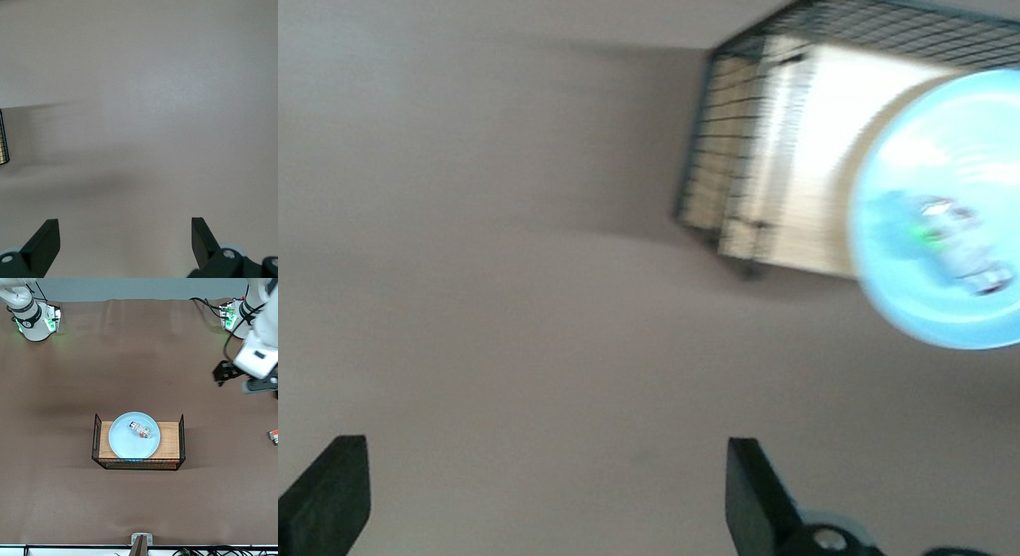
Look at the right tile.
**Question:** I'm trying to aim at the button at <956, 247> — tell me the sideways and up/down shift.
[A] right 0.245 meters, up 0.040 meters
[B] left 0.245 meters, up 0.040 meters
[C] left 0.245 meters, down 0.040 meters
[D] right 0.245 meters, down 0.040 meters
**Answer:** A

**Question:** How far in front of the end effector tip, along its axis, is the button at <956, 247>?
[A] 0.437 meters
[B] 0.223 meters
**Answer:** B

